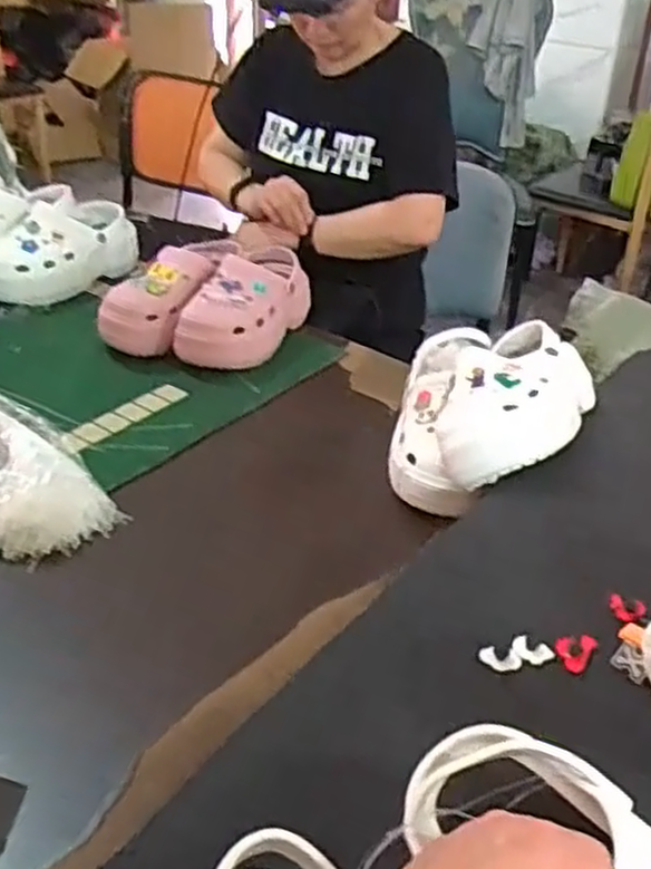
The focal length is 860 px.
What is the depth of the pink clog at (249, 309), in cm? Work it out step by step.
Edge pixels: (180, 311), (309, 311)
Physical span ≈ 17.9 cm
Span in the image = 309 - 180 = 129 px
Distance from the camera = focal length * physical span / span in the image = 860 * 17.9 / 129 = 119.3 cm
